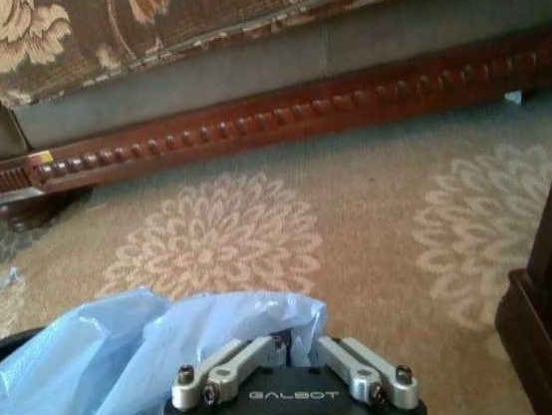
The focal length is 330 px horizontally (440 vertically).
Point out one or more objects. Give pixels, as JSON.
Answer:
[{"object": "garbage bag", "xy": [142, 347]}]

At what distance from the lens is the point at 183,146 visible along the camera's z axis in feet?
2.269

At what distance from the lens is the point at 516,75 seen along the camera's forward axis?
24.39 inches

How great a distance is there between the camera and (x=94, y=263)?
2.251ft

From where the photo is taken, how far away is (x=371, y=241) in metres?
0.573

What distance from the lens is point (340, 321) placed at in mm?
483

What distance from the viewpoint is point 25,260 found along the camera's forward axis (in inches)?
29.20

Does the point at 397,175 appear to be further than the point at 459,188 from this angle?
Yes

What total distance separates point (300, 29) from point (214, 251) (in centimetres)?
35.0

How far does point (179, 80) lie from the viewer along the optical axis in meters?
0.640

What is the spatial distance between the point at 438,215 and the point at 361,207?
5.29 inches

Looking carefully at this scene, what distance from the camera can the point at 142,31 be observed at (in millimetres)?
520

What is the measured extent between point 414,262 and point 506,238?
5.75 inches

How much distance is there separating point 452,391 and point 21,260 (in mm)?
895

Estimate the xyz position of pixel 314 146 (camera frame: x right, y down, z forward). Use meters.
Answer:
(0.094, -0.112, 0.806)

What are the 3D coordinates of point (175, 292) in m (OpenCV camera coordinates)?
(-0.185, 0.118, 0.588)

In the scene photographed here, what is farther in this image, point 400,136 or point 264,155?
point 264,155

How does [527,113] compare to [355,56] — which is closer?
[355,56]
